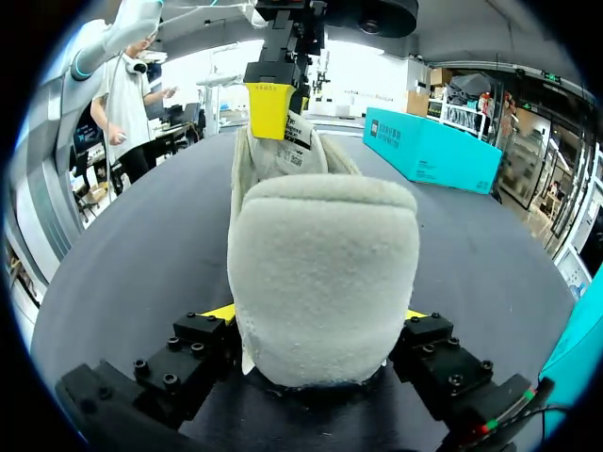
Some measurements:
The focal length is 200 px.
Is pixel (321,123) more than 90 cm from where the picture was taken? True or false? true
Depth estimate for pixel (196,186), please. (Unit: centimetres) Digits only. 30.1
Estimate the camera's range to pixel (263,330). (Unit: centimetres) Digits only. 6.1
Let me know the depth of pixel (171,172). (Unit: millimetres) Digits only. 369
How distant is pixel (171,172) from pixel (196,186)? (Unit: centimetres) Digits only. 16.4
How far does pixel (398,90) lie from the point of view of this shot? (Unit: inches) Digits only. 128.0
